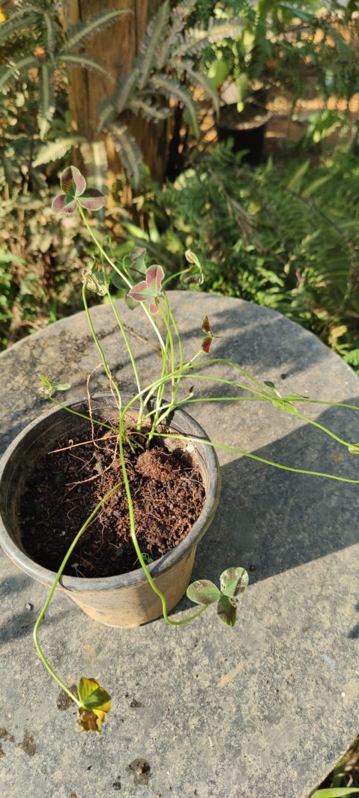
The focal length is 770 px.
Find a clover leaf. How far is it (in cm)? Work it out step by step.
Position in the image: (222, 595)
Edge pixels: (191, 600), (246, 585)
Apparent size = √((246 - 191)² + (600 - 585)²) = 57 px
True size ≈ 3.9 cm
Distance = focal length × true size / apparent size = 770 × 3.9 / 57 = 52.7 cm
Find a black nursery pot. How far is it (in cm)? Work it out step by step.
Position in the image: (244, 130)
Edge pixels: (232, 103), (259, 163)
Apparent size = √((259 - 232)² + (163 - 103)²) = 66 px
True size ≈ 14.5 cm
Distance = focal length × true size / apparent size = 770 × 14.5 / 66 = 169.2 cm
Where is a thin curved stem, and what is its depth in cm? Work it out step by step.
Position in the image: (140, 551)
Edge pixels: (119, 436), (176, 625)
Apparent size = √((176 - 119)² + (625 - 436)²) = 197 px
True size ≈ 13.3 cm
Distance = focal length × true size / apparent size = 770 × 13.3 / 197 = 52.0 cm
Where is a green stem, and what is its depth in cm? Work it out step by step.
Position in the image: (54, 587)
Edge pixels: (48, 670), (118, 482)
Apparent size = √((118 - 48)² + (670 - 482)²) = 201 px
True size ≈ 13.5 cm
Distance = focal length × true size / apparent size = 770 × 13.5 / 201 = 51.7 cm
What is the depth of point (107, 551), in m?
0.58
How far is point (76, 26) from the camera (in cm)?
93.1
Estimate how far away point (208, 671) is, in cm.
60.5
